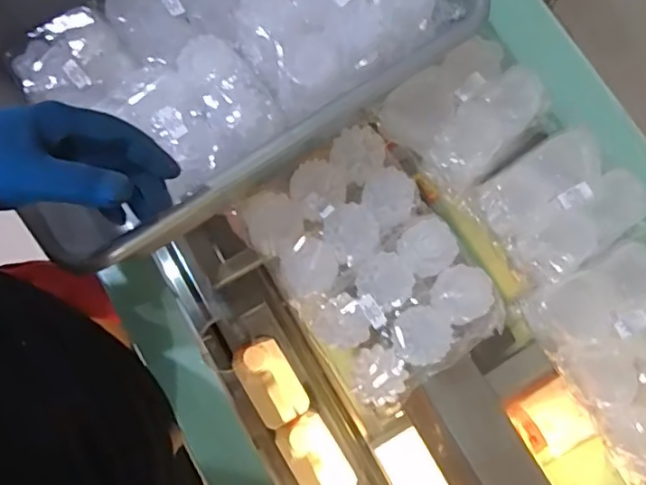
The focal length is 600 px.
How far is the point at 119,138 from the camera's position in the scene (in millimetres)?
426

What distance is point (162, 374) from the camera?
0.634 meters

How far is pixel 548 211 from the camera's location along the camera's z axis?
0.570 metres

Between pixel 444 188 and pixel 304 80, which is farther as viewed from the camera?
pixel 444 188

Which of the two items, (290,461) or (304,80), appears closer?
(304,80)

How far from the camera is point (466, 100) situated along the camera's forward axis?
589 mm

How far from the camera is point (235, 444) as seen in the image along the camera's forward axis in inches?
25.29

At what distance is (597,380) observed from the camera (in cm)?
55.0

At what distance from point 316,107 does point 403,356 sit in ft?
0.827

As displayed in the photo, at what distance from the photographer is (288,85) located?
1.789 ft

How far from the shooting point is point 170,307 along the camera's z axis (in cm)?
76.0

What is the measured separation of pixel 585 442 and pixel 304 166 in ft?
2.024

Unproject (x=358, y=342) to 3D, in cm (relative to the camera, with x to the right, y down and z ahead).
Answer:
(3.5, 9.9, 59.1)

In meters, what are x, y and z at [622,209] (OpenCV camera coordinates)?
(0.290, -0.032, 0.574)

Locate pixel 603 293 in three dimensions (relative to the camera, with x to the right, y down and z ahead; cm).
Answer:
(26.9, 4.9, 57.0)

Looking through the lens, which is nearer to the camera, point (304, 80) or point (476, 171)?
point (304, 80)

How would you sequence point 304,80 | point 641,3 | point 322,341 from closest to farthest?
1. point 304,80
2. point 322,341
3. point 641,3

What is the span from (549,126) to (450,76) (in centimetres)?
13.1

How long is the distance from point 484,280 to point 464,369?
4.33 inches

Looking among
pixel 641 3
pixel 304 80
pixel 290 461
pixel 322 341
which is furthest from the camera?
pixel 641 3

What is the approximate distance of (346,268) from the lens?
0.602m

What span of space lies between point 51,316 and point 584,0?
118.1 cm

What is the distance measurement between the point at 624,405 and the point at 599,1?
0.941 m
